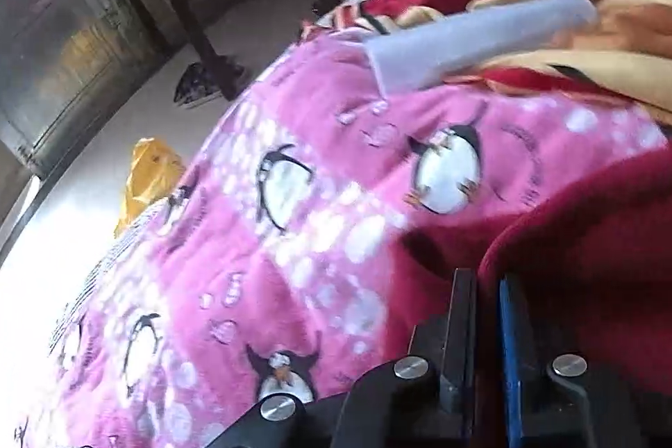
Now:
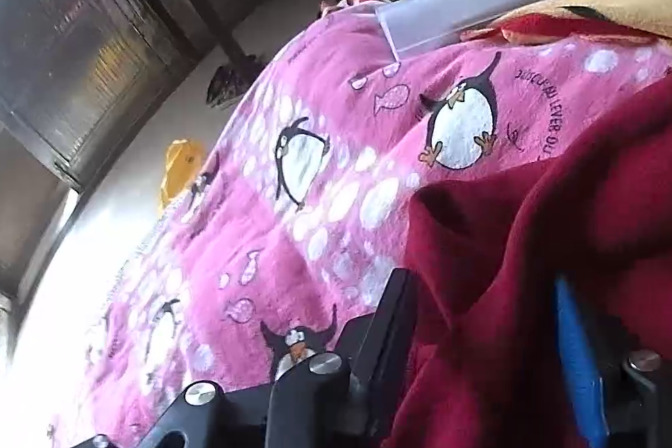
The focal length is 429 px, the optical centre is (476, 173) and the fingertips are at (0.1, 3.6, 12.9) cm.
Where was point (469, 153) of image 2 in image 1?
[454, 199]
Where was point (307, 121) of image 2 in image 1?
[293, 148]
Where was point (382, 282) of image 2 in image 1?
[366, 313]
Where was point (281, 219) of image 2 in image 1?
[263, 242]
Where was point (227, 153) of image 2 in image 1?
[206, 169]
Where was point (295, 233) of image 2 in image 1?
[278, 259]
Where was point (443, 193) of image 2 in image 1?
[428, 236]
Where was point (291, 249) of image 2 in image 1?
[274, 274]
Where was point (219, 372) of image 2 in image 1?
[203, 391]
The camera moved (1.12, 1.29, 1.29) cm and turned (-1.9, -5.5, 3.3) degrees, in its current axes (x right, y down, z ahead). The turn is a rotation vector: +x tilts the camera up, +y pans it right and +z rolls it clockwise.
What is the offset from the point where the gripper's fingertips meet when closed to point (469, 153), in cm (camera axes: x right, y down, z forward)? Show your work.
In image 1: (454, 199)
Lens distortion: small
Corrected for the turn = (454, 199) rotated by (1.9, 5.5, -3.3) degrees = (496, 185)
Disparity in y = 185 − 153 = 32 px
Pixels from centre = 185 − 173 = 12 px
Depth = (focal length × move down − pixels from centre × move ahead) ÷ disparity = (429 × 1.29 − 12 × 1.29) ÷ 32 = (553.41 − 15.48) ÷ 32 = 537.93 ÷ 32 = 16.8 cm
Right of the camera = (x − centre x) × depth ÷ focal length = (469 − 476) × 16.8 ÷ 429 = -0.3 cm
Down from the camera = (y − centre y) × depth ÷ focal length = (153 − 173) × 16.8 ÷ 429 = -0.8 cm
Offset = (right, down, depth) − fingertips = (-0.3, -0.8, 16.8) − (0.1, 3.6, 12.9) = (-0.4, -4.4, 3.9) cm
Between the fingers? no
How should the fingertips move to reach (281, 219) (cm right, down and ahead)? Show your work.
In image 1: (263, 242)
Lens distortion: too large to triangulate
Depth ≈ 22.5 cm
Right of the camera ≈ -11.1 cm
Down from the camera ≈ 2.6 cm
Offset = (right, down, depth) − fingertips = (-11.1, 2.6, 22.5) − (0.1, 3.6, 12.9) = (-11.2, -1.0, 9.6) cm
Between the fingers? no
